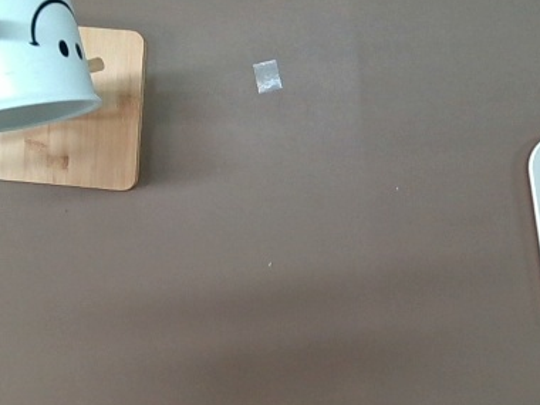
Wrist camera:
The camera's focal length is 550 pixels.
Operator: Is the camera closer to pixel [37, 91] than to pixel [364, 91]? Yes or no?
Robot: yes
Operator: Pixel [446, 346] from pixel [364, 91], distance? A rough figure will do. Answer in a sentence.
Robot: The Euclidean distance from pixel [446, 346] to pixel [364, 91] measures 280 mm.
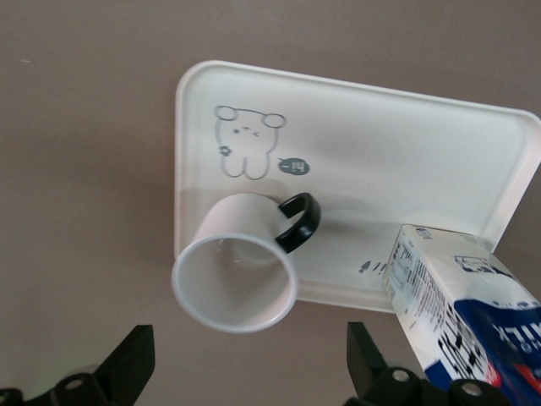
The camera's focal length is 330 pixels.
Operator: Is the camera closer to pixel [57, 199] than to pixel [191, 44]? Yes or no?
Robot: no
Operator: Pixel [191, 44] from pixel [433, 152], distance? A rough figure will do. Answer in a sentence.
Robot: The Euclidean distance from pixel [191, 44] to pixel [433, 152] measures 220 mm.
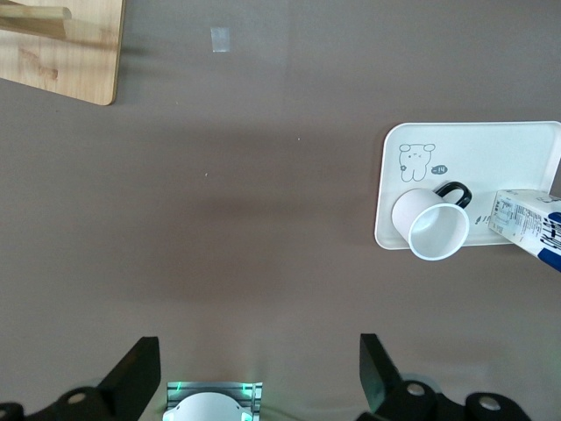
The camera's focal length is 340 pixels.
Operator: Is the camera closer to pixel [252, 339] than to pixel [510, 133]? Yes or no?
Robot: no
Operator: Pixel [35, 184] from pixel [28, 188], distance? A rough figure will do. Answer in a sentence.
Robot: The Euclidean distance from pixel [35, 184] to pixel [28, 188] measures 13 mm.
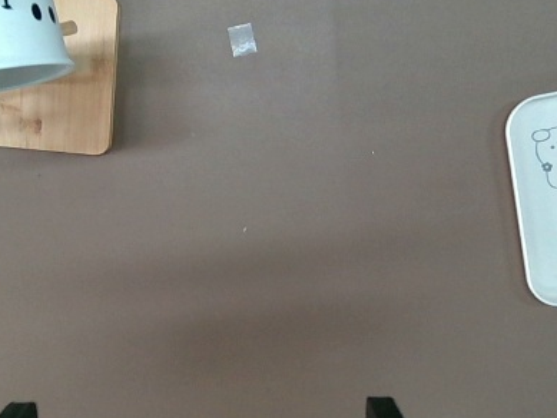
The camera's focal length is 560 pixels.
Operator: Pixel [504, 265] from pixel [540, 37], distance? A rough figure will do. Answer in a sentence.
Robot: The Euclidean distance from pixel [504, 265] to pixel [540, 37] measures 232 mm.
